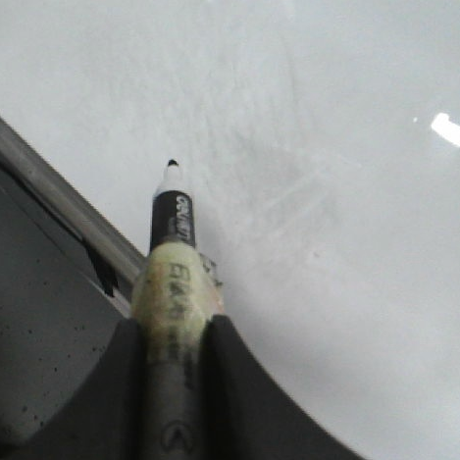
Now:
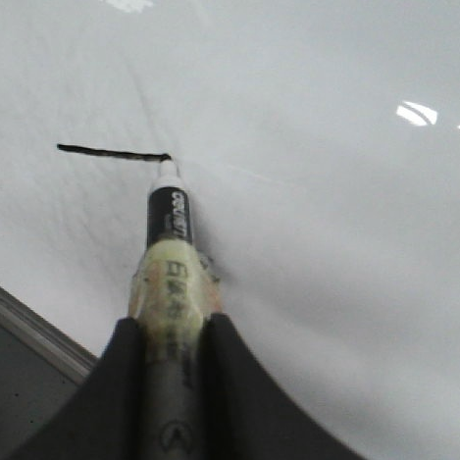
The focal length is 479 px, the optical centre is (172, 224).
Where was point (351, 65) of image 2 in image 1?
out of view
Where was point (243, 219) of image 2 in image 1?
[377, 216]
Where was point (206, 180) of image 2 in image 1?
[351, 179]
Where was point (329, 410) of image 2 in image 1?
[409, 383]
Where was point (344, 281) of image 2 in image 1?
[454, 281]
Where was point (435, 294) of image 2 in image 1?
out of view
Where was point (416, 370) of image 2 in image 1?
out of view
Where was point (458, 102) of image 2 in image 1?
out of view
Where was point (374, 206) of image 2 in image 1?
out of view
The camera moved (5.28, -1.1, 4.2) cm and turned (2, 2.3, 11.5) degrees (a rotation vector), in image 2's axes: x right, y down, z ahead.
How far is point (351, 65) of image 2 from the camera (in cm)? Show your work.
Match in image 1: out of view, so can't triangulate
Depth by eye ≈ 13.7 cm
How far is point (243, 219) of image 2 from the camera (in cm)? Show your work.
Match in image 1: (377, 216)
Lens distortion: small
Without the rotation = (377, 216) rotated by (-2, -2.3, -11.5) degrees = (351, 195)
Disparity in x = 351 − 243 = 108 px
Pixels from centre = 351 − 172 = 179 px
Depth = (focal length × move right − pixels from centre × move ahead) ÷ disparity = (479 × 5.28 − 179 × 4.2) ÷ 108 = (2529.12 − 751.8) ÷ 108 = 1777.32 ÷ 108 = 16.5 cm
